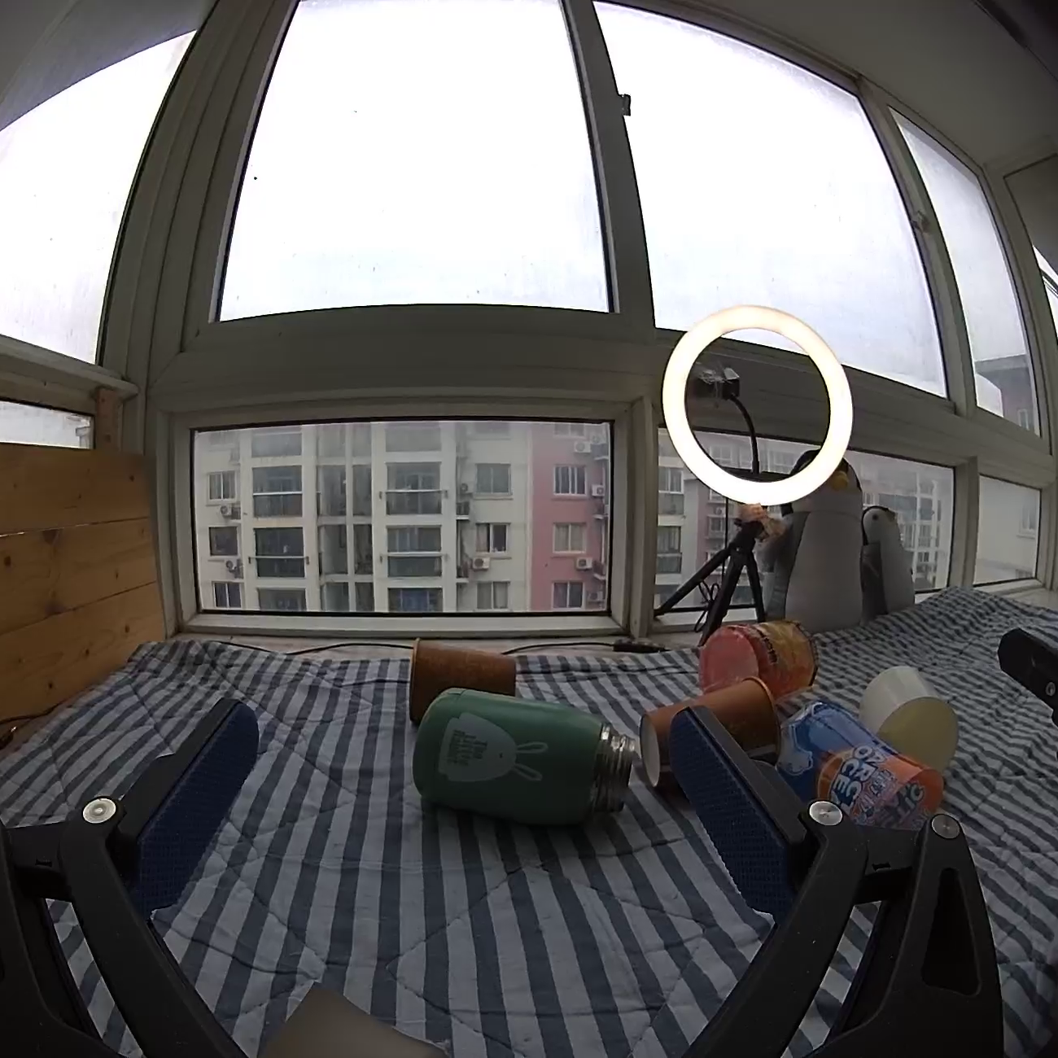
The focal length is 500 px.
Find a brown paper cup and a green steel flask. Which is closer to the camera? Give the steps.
Brown paper cup: pixel (441, 670), depth ~ 39.0 cm
Green steel flask: pixel (495, 754), depth ~ 26.0 cm
Compare the depths: 26.0 < 39.0
Closer to the camera: green steel flask
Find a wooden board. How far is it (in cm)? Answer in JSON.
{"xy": [38, 589], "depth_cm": 37.5}
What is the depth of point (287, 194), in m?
0.600
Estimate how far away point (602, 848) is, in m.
0.239
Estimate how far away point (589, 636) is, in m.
0.692
